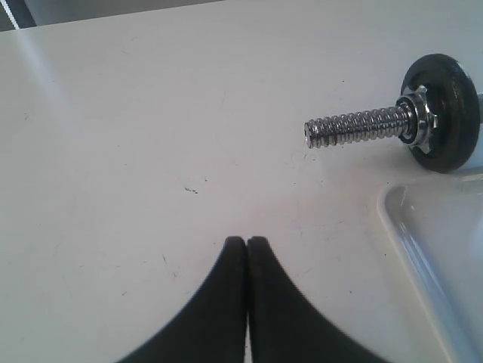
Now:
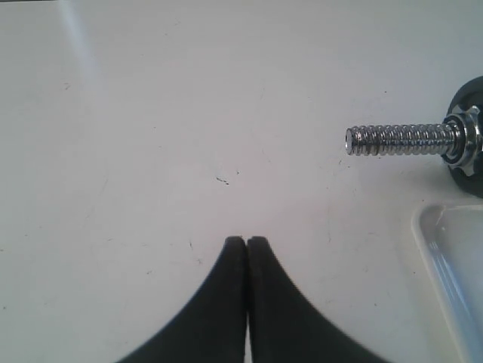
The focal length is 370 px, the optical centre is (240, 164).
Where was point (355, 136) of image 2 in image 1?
[312, 129]
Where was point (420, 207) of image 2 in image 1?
[385, 190]
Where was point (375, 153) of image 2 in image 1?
[334, 143]
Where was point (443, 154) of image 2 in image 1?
[399, 135]
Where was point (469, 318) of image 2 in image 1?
[441, 293]
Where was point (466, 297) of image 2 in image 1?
[436, 272]
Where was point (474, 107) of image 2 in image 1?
[421, 86]
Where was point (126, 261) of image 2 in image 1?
[101, 285]
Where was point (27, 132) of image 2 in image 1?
out of view
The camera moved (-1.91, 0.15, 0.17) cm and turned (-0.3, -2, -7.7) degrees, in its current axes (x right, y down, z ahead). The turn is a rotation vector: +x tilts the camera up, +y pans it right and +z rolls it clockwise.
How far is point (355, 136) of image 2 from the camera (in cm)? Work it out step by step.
In image 1: (312, 129)
Lens distortion: small
With the camera's turn undone = (312, 129) rotated by (0.3, 2, 7.7) degrees = (330, 138)
Parallax in x = 330 - 355 = -25 px
Pixels from centre = 330 - 240 = 90 px
Depth = (focal length × move right - pixels from centre × move ahead) / parallax = (370 × (-1.91) - 90 × 0.17) / (-25) = (-706.7 - 15.3) / (-25) = -722 / (-25) = 28.9 cm
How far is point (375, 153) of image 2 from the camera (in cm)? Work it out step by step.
In image 1: (334, 143)
Lens distortion: small
With the camera's turn undone = (334, 143) rotated by (0.3, 2, 7.7) degrees = (350, 155)
Parallax in x = 350 - 375 = -25 px
Pixels from centre = 350 - 240 = 110 px
Depth = (focal length × move right - pixels from centre × move ahead) / parallax = (370 × (-1.91) - 110 × 0.17) / (-25) = (-706.7 - 18.7) / (-25) = -725.4 / (-25) = 29.0 cm
